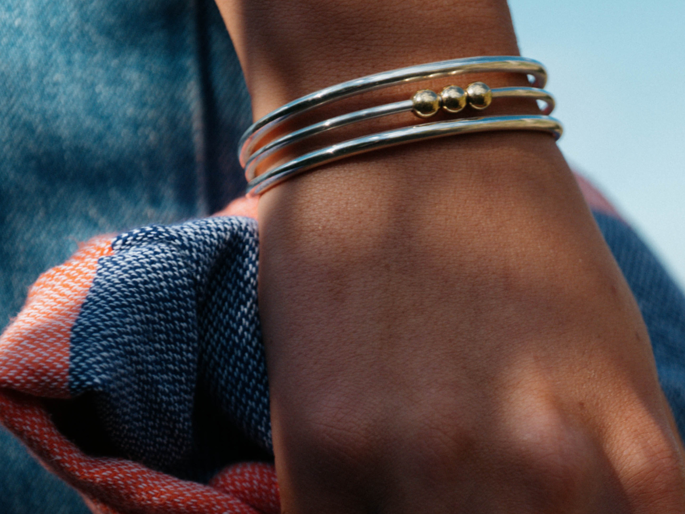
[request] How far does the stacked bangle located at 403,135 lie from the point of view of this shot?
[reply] Approximately 281 mm.
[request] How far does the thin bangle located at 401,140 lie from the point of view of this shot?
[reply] Approximately 281 mm.
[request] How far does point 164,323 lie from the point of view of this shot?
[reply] Approximately 287 mm.
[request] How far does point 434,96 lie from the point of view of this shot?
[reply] Approximately 282 mm.
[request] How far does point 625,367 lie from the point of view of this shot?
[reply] Approximately 284 mm.
